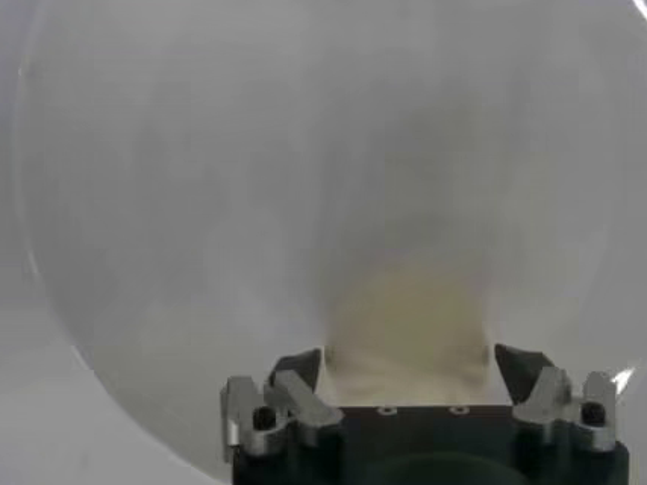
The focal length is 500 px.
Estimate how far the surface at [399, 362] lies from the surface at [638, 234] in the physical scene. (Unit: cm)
14.2 centimeters
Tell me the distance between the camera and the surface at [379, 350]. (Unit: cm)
24.2 centimeters
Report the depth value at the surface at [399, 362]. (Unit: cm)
24.3 centimeters
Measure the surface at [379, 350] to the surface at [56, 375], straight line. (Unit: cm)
14.5 centimeters
